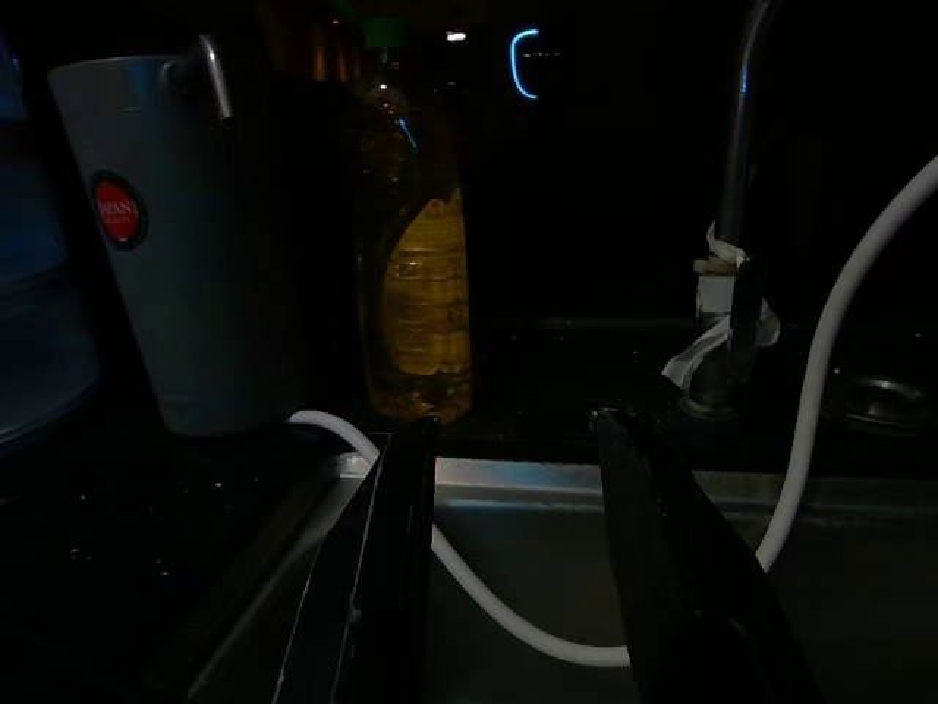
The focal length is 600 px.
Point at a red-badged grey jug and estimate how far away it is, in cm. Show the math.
Location: (183, 206)
Edge pixels: (135, 58), (260, 427)
Apparent size = sqrt((260 - 135)^2 + (427 - 58)^2) = 390 px
True size ≈ 24.2 cm
Distance from the camera = focal length * true size / apparent size = 600 * 24.2 / 390 = 37.2 cm
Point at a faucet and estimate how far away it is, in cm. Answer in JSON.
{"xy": [721, 396], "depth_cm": 40.4}
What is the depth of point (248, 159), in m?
0.380
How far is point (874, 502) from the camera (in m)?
0.352
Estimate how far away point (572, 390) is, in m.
0.456
